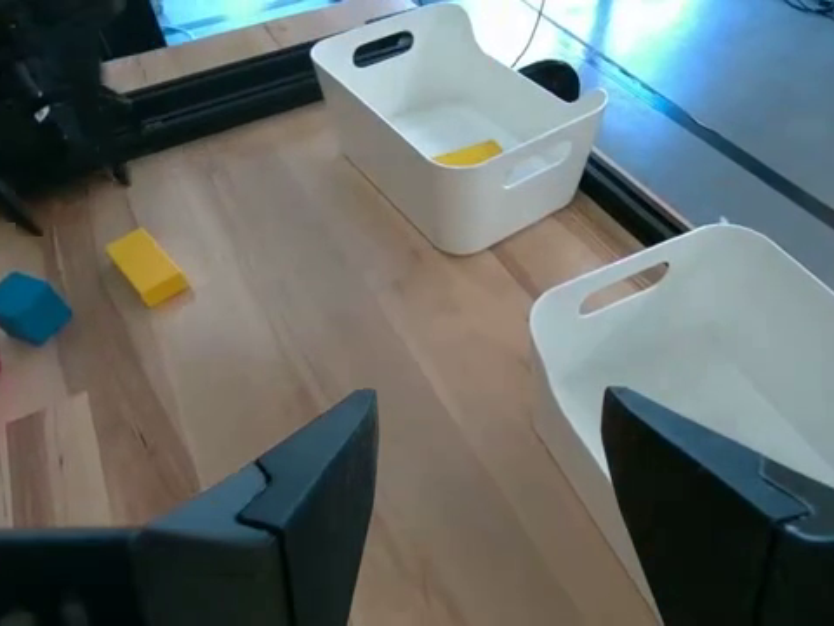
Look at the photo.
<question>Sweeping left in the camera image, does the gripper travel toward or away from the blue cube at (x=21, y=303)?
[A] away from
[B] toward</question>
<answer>B</answer>
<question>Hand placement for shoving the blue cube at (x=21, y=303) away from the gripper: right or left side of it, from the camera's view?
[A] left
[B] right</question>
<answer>B</answer>
